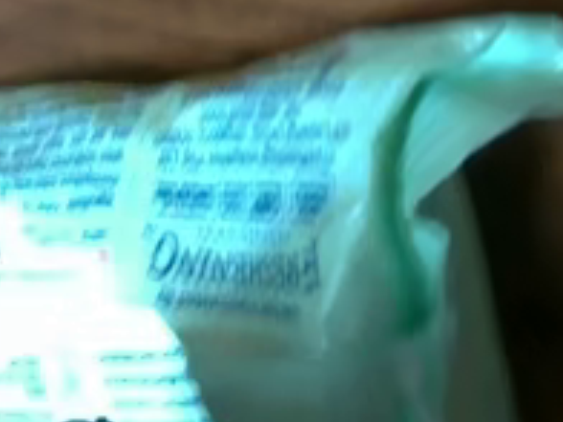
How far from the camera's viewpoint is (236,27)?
0.397 ft

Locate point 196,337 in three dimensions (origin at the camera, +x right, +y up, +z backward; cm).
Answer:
(-0.7, -1.2, -9.0)

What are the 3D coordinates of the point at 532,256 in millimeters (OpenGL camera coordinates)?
(28, -5, -102)

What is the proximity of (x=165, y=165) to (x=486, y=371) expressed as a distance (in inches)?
1.69

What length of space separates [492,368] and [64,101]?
61 millimetres

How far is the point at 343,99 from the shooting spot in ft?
0.269

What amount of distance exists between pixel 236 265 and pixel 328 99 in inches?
0.68

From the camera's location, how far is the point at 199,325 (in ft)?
0.294

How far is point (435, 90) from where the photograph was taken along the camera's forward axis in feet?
0.266

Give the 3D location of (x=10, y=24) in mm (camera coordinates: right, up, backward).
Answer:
(-44, 31, -158)

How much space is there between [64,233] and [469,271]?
0.044 m

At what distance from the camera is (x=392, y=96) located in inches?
3.15

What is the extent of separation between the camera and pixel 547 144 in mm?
95

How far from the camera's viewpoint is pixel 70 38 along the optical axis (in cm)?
14.8

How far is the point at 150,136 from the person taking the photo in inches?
3.79

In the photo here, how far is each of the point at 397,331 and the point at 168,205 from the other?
25 mm

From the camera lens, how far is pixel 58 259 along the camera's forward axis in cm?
11.2
